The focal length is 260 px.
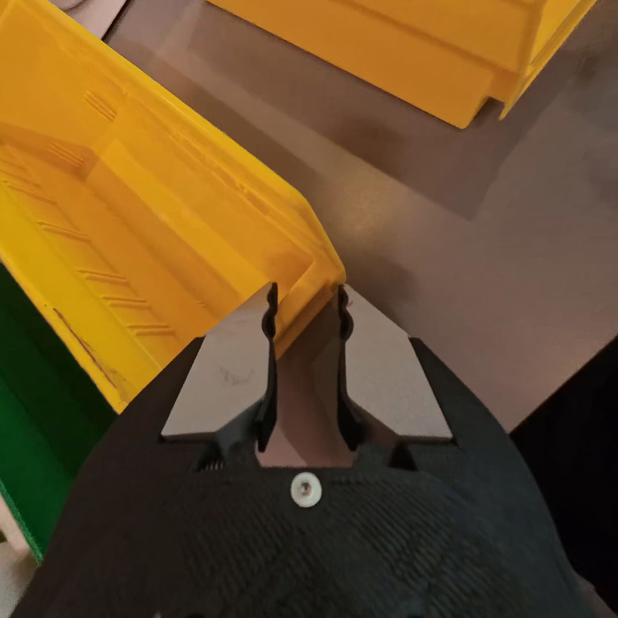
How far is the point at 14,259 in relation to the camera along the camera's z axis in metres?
0.13

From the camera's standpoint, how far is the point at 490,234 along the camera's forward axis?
6.54 inches

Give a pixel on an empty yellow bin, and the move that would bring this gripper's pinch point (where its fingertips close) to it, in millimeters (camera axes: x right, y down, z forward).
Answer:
[140, 207], offset (-150, -76, 79)

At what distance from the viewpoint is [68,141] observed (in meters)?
0.23

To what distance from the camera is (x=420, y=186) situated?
179 millimetres

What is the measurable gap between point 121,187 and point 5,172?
7.1 cm

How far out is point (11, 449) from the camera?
0.12m

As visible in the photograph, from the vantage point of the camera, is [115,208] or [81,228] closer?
[81,228]

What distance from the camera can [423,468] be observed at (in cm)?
5.7

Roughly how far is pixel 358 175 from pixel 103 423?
243mm

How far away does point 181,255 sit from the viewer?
0.714 ft

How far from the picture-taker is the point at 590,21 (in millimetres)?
161

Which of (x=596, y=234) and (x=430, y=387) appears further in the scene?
(x=596, y=234)

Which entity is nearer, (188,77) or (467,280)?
(467,280)

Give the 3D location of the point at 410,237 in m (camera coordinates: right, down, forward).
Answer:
(0.069, -0.049, 0.178)

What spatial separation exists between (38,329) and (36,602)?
230 millimetres

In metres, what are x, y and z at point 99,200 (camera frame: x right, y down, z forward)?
(-0.194, -0.101, 0.240)

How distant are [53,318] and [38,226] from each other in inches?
3.39
